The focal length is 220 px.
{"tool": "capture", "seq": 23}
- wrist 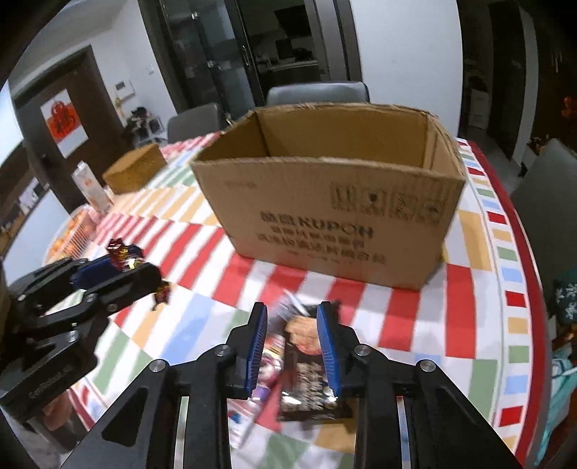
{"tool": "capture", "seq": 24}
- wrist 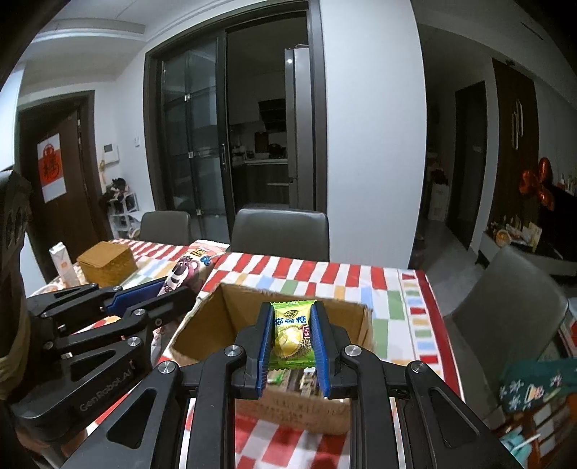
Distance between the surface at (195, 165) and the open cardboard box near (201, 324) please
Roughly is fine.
Straight line: 1719 mm.
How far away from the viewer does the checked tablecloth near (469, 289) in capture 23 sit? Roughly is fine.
Somewhere near 202 mm.
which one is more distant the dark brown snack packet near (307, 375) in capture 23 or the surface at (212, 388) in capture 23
The dark brown snack packet near (307, 375) in capture 23 is farther.
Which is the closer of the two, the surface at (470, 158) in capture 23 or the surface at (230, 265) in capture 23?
I'd say the surface at (230, 265) in capture 23.
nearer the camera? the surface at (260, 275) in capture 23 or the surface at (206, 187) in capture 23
The surface at (206, 187) in capture 23.
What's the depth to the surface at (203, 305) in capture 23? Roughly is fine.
It's roughly 266 mm from the lens.
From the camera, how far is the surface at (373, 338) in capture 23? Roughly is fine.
Roughly 201 mm from the viewpoint.
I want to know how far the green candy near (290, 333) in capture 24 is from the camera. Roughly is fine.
Maybe 109 mm.
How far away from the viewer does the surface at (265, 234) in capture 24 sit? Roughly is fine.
Close to 836 mm.
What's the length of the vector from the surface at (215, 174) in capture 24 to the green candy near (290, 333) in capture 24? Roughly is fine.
Best guess: 1779 mm.
